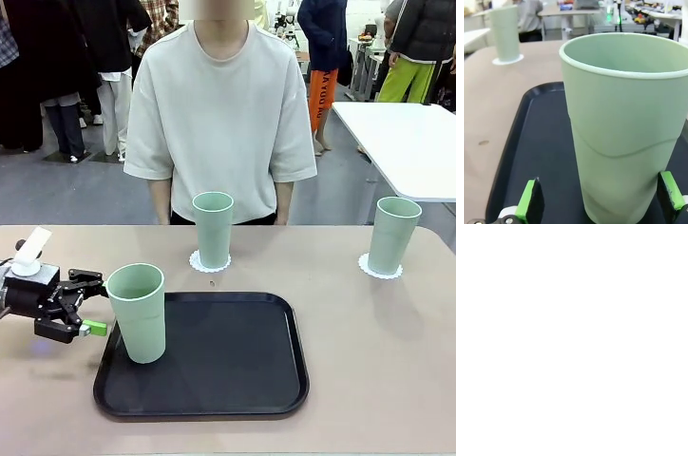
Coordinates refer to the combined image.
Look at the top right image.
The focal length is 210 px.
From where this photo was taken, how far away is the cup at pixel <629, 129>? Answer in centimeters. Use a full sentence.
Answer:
In this image, the depth of the cup at pixel <629, 129> is roughly 10.4 centimeters.
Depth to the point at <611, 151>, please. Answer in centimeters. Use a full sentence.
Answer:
The point at <611, 151> lies at roughly 11.8 centimeters from the camera.
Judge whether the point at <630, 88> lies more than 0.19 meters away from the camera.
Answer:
no
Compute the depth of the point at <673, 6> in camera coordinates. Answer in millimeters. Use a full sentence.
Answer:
The point at <673, 6> appears at a camera distance of 1783 millimeters.
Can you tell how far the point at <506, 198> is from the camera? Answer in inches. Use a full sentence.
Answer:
From the viewpoint of this photo, the point at <506, 198> is 8.6 inches away.
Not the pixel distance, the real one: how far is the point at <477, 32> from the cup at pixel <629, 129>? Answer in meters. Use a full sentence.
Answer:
From the point at <477, 32> to the cup at pixel <629, 129> it is 1.350 meters.
